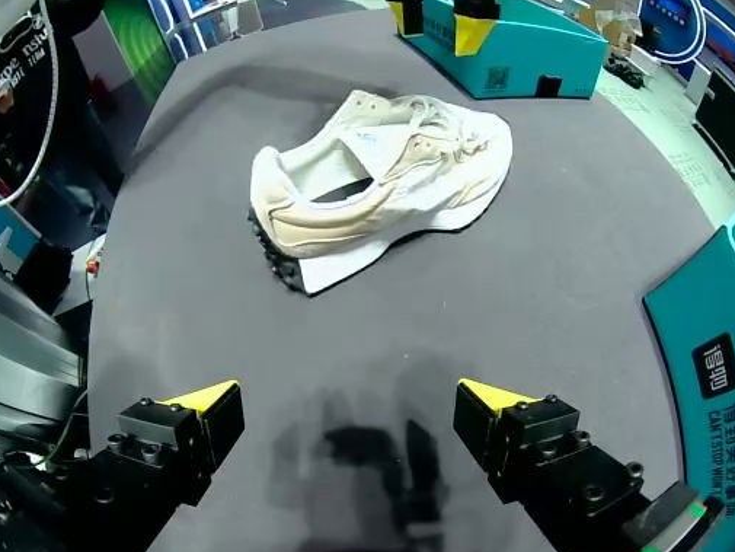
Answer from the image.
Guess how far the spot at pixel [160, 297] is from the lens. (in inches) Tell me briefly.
From where the picture was taken, the spot at pixel [160, 297] is about 11.0 inches away.
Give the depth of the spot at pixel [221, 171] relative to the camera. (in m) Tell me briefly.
Looking through the camera, the spot at pixel [221, 171] is about 0.366 meters away.
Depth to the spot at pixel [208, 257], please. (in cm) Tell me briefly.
In camera coordinates, the spot at pixel [208, 257] has a depth of 30.0 centimeters.
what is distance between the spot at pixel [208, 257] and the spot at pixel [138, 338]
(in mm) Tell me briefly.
Going straight from the spot at pixel [208, 257] to the spot at pixel [138, 338] covers 121 millimeters.
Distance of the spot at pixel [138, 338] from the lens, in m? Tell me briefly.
The distance between the lens and the spot at pixel [138, 338] is 0.258 meters.
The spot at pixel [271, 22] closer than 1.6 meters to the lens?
no
